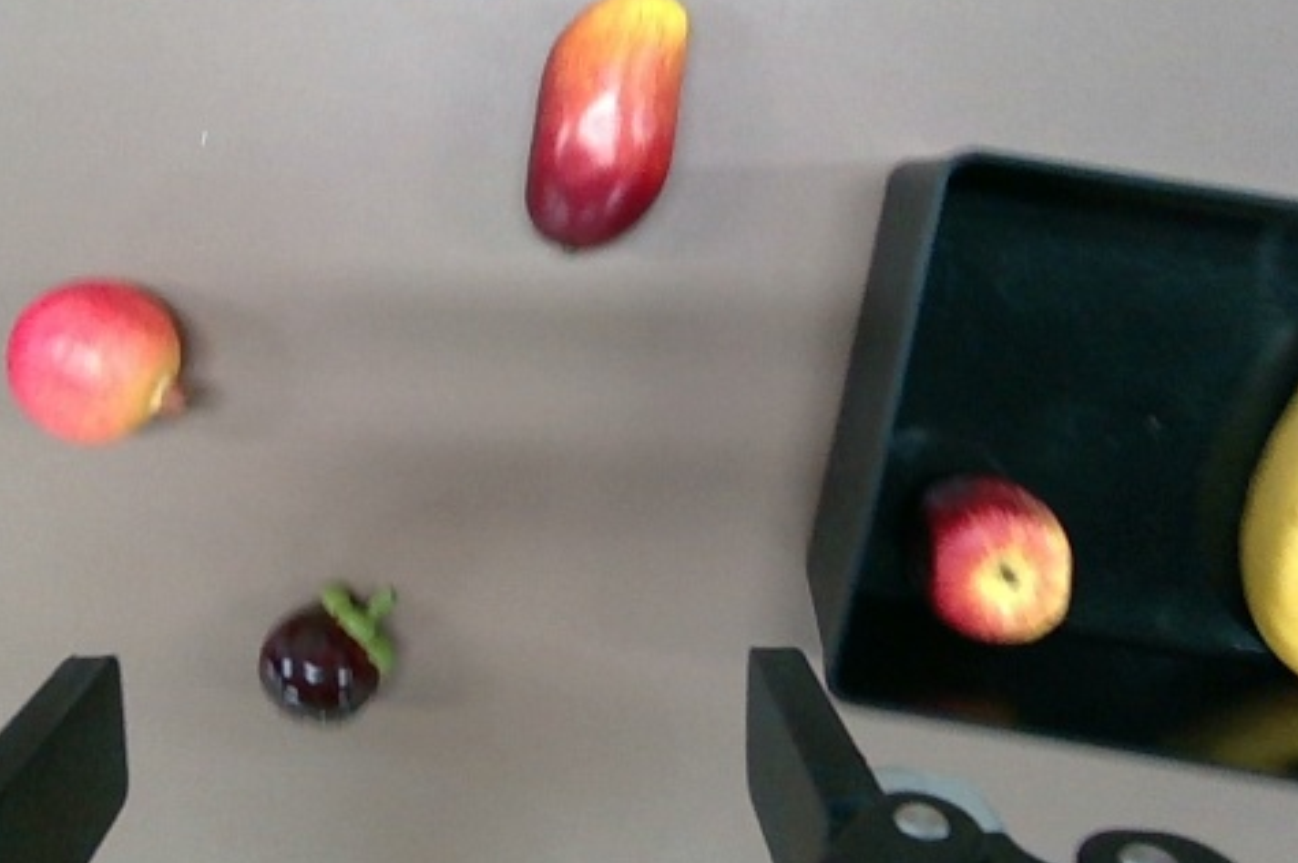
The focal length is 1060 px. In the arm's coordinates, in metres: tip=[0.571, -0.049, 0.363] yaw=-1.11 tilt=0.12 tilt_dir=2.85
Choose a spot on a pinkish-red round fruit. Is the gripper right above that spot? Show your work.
Pinkish-red round fruit: pixel (94, 361)
Spot straight below the gripper: (549, 272)
Error right in the picture ~ -0.206 m
Error up in the picture ~ -0.031 m
Picture right, in the arm's axes = (cos(yaw), sin(yaw)) = (cos(-1.11), sin(-1.11)) = (0.445, -0.896)
Picture up, in the arm's axes = (-sin(yaw), cos(yaw)) = (0.896, 0.445)
Move = error right * picture right + error up * picture up = -0.206 * (0.445, -0.896) + (-0.031) * (0.896, 0.445) = (-0.119, 0.171) m
New position = tip + move = (0.571, -0.049) + (-0.119, 0.171) = (0.452, 0.122) m
Length of the move = sqrt((-0.119)**2 + 0.171**2) = 0.208 m
Lined up (within 0.02 m)? 0.208 >= 0.02, so no
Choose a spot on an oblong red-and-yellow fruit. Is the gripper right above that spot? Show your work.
Oblong red-and-yellow fruit: pixel (605, 116)
Spot straight below the gripper: (549, 272)
Error right in the picture ~ 0.028 m
Error up in the picture ~ 0.078 m
Picture right, in the arm's axes = (cos(yaw), sin(yaw)) = (cos(-1.11), sin(-1.11)) = (0.445, -0.896)
Picture up, in the arm's axes = (-sin(yaw), cos(yaw)) = (0.896, 0.445)
Move = error right * picture right + error up * picture up = 0.028 * (0.445, -0.896) + 0.078 * (0.896, 0.445) = (0.082, 0.010) m
New position = tip + move = (0.571, -0.049) + (0.082, 0.010) = (0.653, -0.039) m
Length of the move = sqrt(0.082**2 + 0.010**2) = 0.083 m
Lined up (within 0.02 m)? 0.083 >= 0.02, so no
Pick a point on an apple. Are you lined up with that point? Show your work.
Apple: pixel (998, 558)
Spot straight below the gripper: (549, 272)
Error right in the picture ~ 0.205 m
Error up in the picture ~ -0.122 m
Picture right, in the arm's axes = (cos(yaw), sin(yaw)) = (cos(-1.11), sin(-1.11)) = (0.445, -0.896)
Picture up, in the arm's axes = (-sin(yaw), cos(yaw)) = (0.896, 0.445)
Move = error right * picture right + error up * picture up = 0.205 * (0.445, -0.896) + (-0.122) * (0.896, 0.445) = (-0.018, -0.238) m
New position = tip + move = (0.571, -0.049) + (-0.018, -0.238) = (0.553, -0.287) m
Length of the move = sqrt((-0.018)**2 + (-0.238)**2) = 0.239 m
Lined up (within 0.02 m)? 0.239 >= 0.02, so no
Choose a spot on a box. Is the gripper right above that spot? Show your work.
Box: pixel (870, 402)
Spot straight below the gripper: (549, 272)
Error right in the picture ~ 0.142 m
Error up in the picture ~ -0.047 m
Picture right, in the arm's axes = (cos(yaw), sin(yaw)) = (cos(-1.11), sin(-1.11)) = (0.445, -0.896)
Picture up, in the arm's axes = (-sin(yaw), cos(yaw)) = (0.896, 0.445)
Move = error right * picture right + error up * picture up = 0.142 * (0.445, -0.896) + (-0.047) * (0.896, 0.445) = (0.021, -0.148) m
New position = tip + move = (0.571, -0.049) + (0.021, -0.148) = (0.592, -0.197) m
Length of the move = sqrt(0.021**2 + (-0.148)**2) = 0.149 m
Lined up (within 0.02 m)? 0.149 >= 0.02, so no
